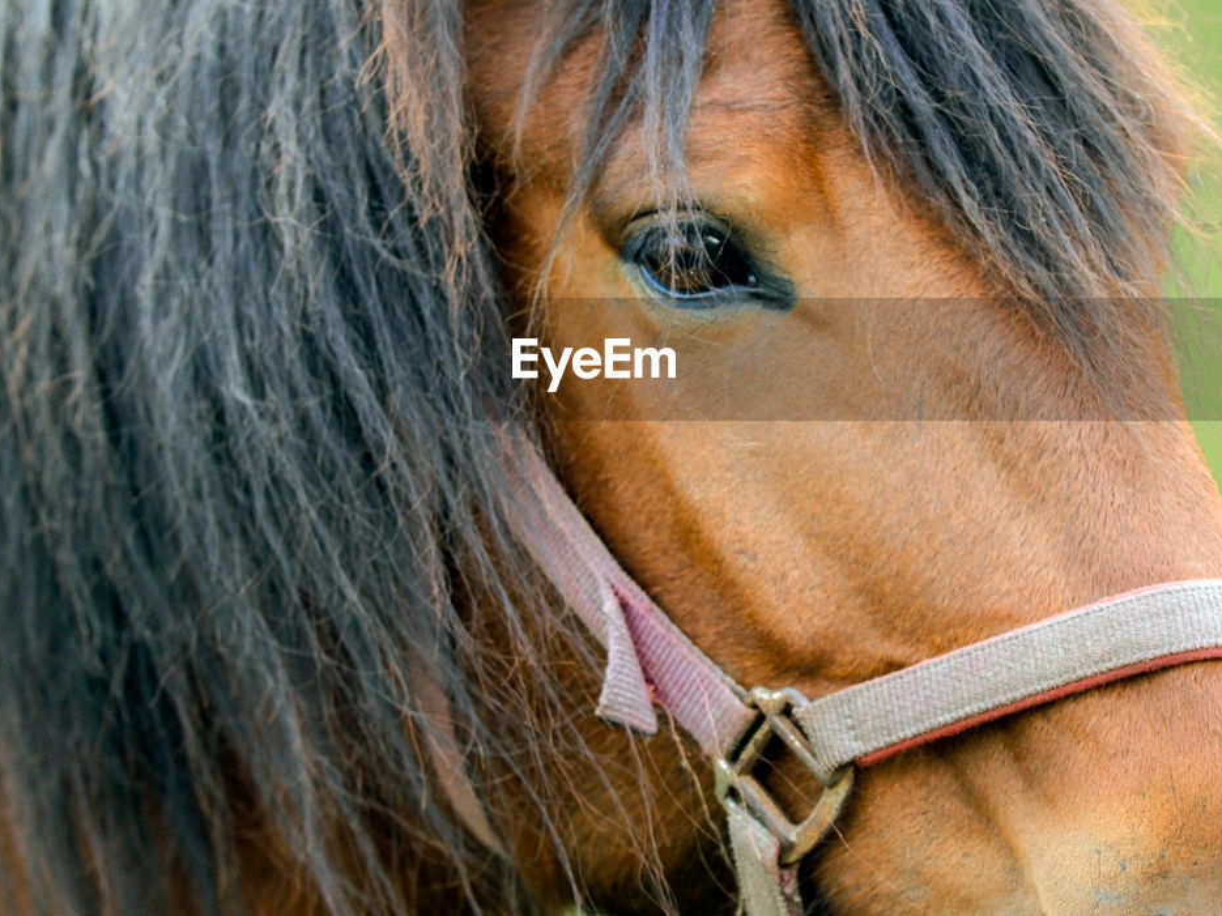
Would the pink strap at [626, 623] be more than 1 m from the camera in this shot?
No
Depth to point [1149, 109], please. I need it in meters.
Close to 0.603 m.
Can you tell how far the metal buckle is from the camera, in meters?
Depth: 0.580 m.
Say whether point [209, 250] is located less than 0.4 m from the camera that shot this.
No
